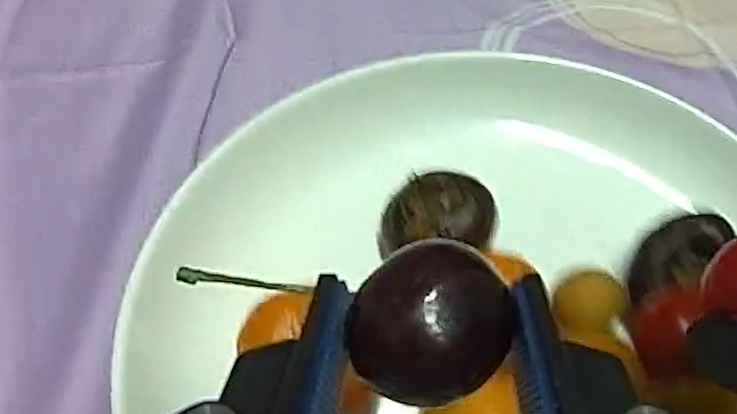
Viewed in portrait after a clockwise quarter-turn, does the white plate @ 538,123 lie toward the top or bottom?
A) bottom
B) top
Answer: A)
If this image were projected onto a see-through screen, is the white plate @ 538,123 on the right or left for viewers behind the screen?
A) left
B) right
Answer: A)
